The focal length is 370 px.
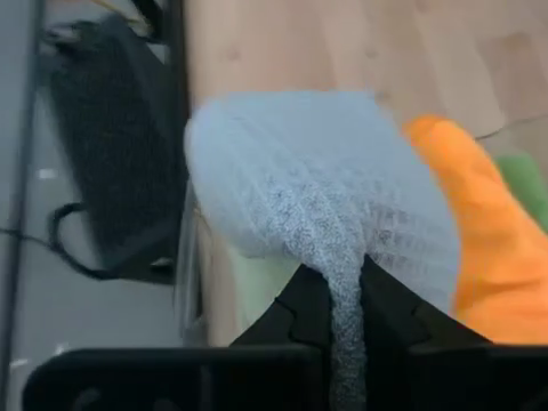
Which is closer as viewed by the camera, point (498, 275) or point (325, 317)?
point (325, 317)

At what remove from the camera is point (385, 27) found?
0.380m

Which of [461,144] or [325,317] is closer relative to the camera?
[325,317]

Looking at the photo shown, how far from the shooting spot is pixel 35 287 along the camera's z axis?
145.8cm

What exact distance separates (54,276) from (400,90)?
1.501 meters

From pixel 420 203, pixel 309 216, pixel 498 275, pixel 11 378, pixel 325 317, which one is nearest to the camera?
pixel 325 317

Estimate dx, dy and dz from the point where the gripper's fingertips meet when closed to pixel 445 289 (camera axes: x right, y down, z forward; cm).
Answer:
(4.1, 0.9, 1.7)

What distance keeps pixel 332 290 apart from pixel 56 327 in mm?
1577

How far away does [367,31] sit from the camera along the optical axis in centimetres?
38.5

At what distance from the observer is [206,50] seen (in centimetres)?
43.6

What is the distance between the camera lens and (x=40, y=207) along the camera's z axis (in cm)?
155.7

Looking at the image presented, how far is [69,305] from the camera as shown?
1398mm

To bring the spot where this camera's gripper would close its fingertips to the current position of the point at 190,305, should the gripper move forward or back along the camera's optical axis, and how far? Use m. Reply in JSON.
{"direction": "forward", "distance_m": 0.227}

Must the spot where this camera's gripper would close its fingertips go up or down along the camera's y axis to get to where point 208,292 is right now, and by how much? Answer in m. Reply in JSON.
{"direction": "down", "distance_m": 0.059}

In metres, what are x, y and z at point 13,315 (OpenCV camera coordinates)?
(-0.965, 0.410, 1.443)

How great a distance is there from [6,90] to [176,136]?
189.2cm

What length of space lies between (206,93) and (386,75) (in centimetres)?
19.4

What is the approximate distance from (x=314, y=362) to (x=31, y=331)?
168.3 cm

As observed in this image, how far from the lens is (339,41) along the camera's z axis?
390 millimetres

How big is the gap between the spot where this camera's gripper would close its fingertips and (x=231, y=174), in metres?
0.044

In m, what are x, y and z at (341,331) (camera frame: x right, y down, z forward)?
(0.015, 0.028, 0.082)

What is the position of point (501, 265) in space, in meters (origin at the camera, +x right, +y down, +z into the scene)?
(0.128, 0.034, 0.196)

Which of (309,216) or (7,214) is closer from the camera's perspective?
(309,216)

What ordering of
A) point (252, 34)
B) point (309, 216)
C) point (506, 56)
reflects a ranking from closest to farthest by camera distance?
point (309, 216), point (506, 56), point (252, 34)

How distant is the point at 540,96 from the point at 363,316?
0.345 m

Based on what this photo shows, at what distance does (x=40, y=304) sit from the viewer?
143.0 cm

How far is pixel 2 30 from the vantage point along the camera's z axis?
6.464 ft
